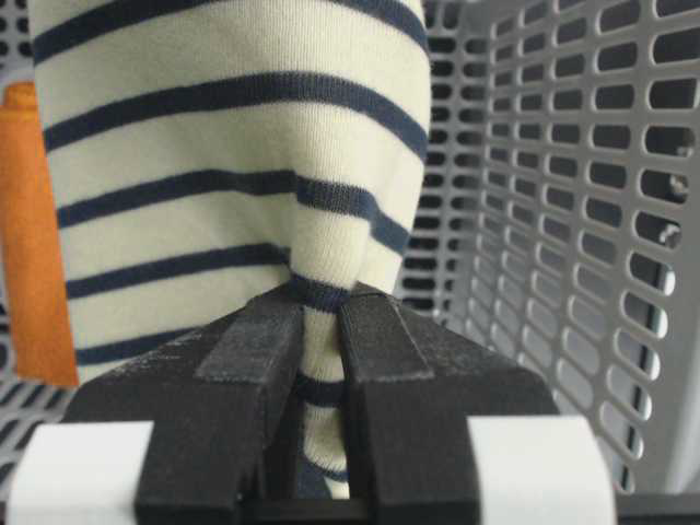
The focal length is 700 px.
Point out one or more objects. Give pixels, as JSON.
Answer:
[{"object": "slotted basket walls", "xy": [569, 165]}, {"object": "slipper", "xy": [218, 142]}]

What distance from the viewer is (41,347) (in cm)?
34.7

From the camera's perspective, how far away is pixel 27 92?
325 millimetres

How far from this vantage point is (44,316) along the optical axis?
1.128ft

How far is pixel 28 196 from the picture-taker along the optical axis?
0.332 metres

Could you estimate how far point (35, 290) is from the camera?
0.345m

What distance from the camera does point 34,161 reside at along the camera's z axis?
12.81 inches
